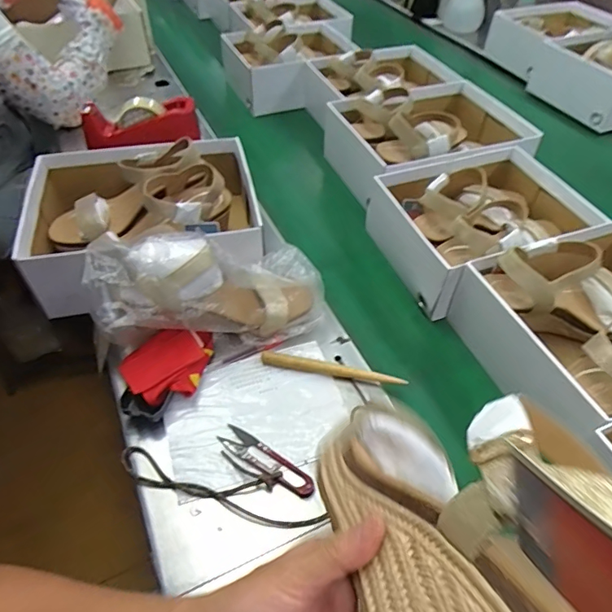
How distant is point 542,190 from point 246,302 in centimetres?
50.8

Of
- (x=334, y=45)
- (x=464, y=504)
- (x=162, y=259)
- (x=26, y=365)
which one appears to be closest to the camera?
(x=464, y=504)

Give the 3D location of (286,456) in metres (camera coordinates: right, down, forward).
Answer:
(-0.021, 0.165, 0.512)

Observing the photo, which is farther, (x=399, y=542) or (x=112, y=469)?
(x=112, y=469)

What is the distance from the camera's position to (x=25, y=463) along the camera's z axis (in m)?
1.571

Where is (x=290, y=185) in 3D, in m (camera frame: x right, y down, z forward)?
(-0.031, -0.235, 0.910)

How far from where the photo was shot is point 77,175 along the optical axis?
28.87 inches

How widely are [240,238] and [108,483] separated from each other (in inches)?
49.92

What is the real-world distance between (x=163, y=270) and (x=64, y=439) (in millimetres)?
1274

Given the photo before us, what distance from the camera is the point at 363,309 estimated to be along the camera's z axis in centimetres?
65.8

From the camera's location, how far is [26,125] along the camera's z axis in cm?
110.2

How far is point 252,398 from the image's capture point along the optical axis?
1.841ft

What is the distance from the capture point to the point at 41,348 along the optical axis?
1.443m

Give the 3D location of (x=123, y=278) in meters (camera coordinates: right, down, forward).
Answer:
(-0.194, -0.029, 0.498)

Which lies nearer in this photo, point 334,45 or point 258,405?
point 258,405

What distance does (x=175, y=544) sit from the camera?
452mm

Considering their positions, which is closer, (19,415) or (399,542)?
(399,542)

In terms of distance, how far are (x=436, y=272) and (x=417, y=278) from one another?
39 mm

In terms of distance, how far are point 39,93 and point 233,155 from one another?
0.456 metres

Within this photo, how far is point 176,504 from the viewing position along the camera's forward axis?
477mm

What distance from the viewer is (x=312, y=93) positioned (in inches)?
42.03

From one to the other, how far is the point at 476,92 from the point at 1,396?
1.639 meters

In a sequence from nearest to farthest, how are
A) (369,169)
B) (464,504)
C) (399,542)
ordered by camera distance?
(464,504)
(399,542)
(369,169)
